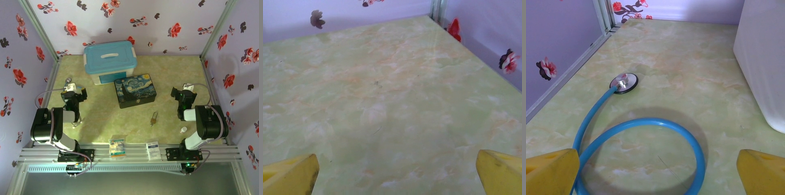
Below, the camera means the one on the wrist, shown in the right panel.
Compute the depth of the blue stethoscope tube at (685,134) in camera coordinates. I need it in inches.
Roughly 7.2 inches

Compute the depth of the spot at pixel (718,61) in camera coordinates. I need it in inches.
Roughly 11.2 inches

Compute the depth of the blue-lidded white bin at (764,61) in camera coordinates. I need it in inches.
Roughly 7.5 inches

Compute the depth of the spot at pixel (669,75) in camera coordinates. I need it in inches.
Roughly 10.4 inches

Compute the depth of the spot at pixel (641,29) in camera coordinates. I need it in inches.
Roughly 15.4 inches

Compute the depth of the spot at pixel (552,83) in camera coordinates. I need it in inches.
Roughly 12.7 inches

